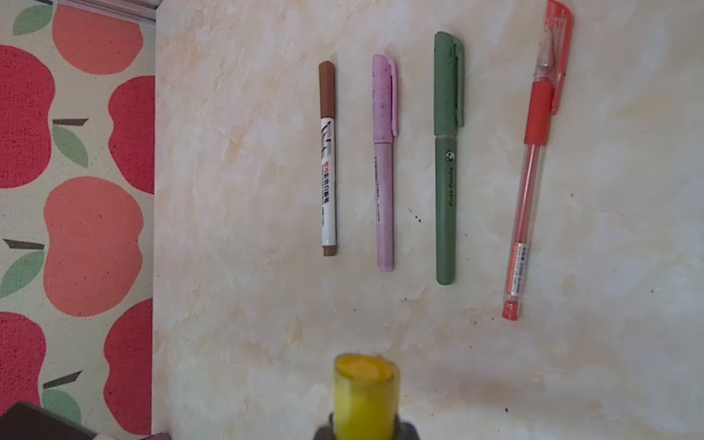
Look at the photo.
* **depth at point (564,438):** 0.227 m.
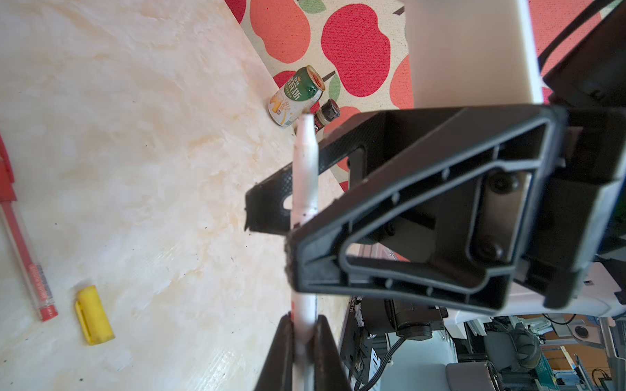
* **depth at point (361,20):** 0.517 m.
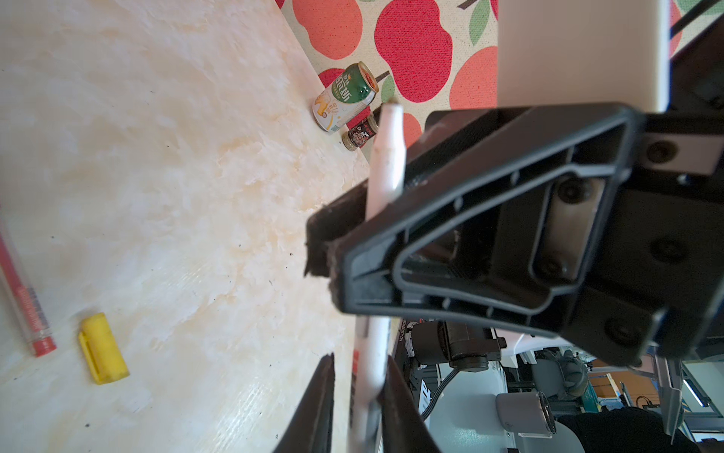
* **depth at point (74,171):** 0.183 m.
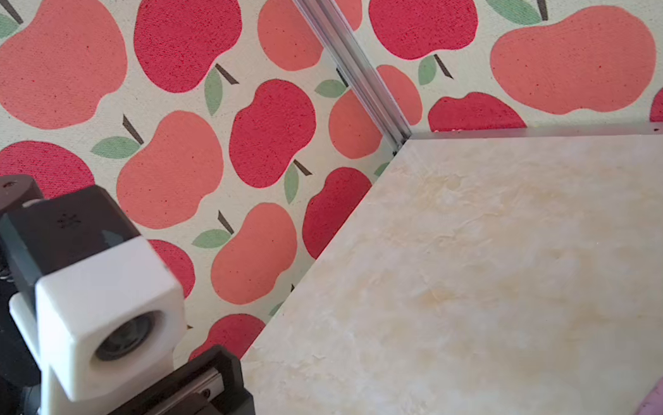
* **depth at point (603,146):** 0.547 m.
